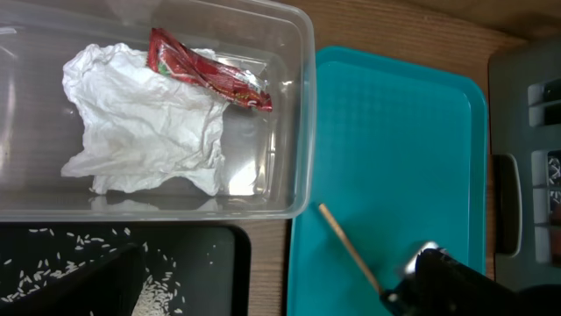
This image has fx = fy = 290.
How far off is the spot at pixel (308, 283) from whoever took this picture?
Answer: 0.343 m
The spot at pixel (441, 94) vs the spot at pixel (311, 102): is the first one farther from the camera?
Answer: yes
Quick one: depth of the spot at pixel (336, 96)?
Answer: 0.374 m
